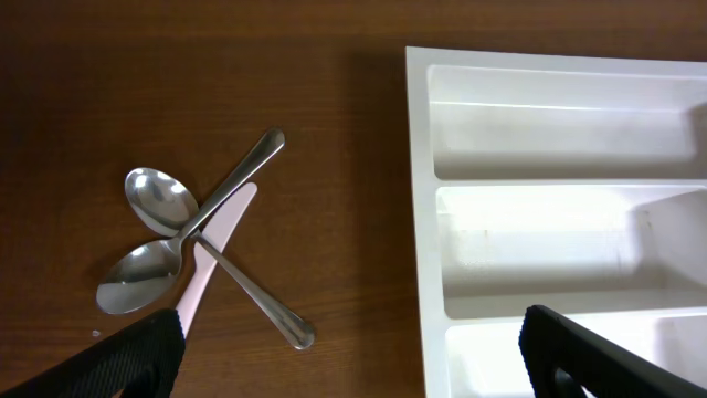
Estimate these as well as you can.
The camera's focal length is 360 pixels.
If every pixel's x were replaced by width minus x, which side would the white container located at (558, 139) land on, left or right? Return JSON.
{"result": "left"}
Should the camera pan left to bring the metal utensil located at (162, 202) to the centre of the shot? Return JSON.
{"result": "yes"}
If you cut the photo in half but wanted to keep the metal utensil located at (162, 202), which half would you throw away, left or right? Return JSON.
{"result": "right"}
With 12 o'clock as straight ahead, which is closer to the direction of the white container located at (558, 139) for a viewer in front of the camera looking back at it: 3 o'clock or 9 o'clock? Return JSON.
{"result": "9 o'clock"}
